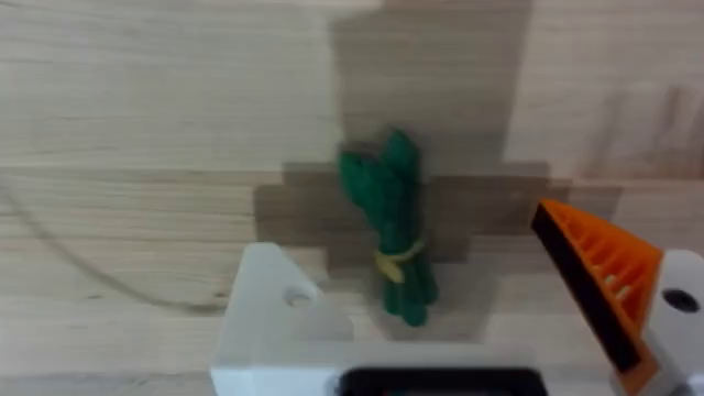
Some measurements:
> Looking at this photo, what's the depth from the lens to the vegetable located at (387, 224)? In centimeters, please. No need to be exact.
18 centimeters
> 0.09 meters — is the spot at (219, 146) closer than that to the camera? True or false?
false
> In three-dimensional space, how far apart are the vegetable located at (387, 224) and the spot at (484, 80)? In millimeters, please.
74 millimeters
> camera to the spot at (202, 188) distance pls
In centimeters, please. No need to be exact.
19 centimeters
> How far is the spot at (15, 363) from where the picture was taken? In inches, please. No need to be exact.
9 inches
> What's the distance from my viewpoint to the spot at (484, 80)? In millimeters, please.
169 millimeters
